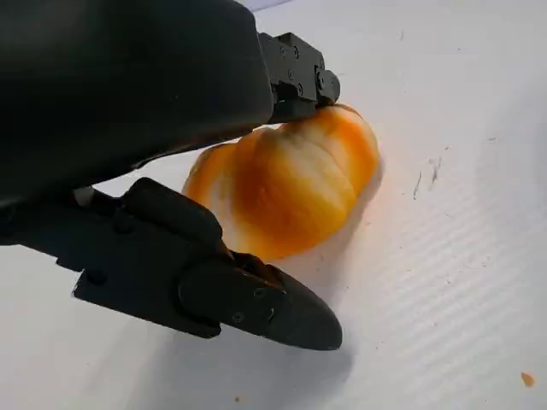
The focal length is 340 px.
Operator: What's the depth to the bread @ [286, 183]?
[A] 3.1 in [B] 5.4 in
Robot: [B]
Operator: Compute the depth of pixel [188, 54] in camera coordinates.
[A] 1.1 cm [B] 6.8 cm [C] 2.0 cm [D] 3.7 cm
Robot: [B]
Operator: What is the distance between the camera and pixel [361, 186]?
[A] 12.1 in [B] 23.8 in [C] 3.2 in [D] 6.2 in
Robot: [D]
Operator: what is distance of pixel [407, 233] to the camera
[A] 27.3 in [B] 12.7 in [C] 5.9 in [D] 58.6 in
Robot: [C]
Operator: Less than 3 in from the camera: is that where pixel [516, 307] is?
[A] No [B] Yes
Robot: [A]
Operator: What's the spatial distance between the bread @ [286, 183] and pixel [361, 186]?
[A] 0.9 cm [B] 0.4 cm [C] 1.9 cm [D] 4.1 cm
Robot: [D]
